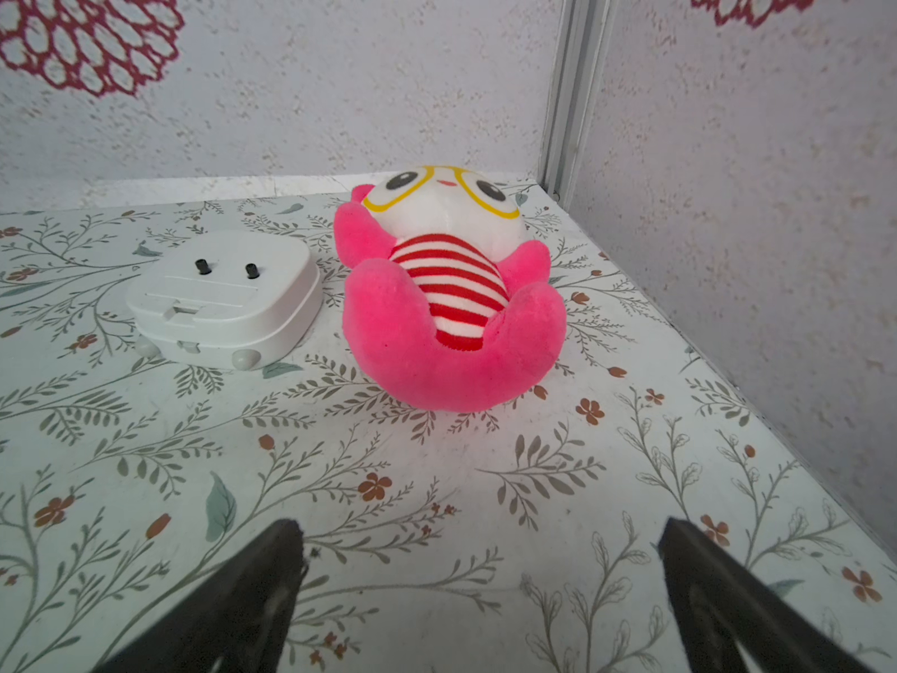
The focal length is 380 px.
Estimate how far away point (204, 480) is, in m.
0.182
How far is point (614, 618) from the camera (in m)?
0.154
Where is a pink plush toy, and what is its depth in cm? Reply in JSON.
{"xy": [450, 292], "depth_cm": 19.2}
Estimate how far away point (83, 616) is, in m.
0.142
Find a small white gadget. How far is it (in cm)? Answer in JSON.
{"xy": [226, 298], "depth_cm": 21.7}
